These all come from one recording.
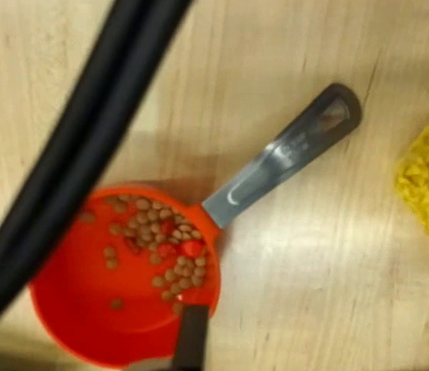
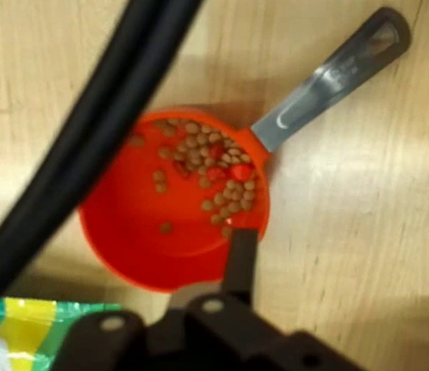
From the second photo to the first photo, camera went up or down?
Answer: up
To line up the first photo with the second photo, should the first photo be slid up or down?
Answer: up
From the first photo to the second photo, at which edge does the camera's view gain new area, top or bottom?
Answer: bottom
